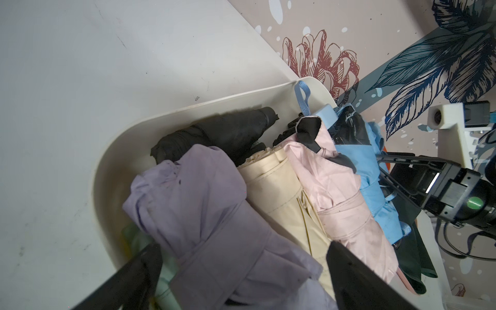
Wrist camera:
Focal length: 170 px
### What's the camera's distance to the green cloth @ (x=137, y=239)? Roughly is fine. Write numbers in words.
one hundred twenty millimetres

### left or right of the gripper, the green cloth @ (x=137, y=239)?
left

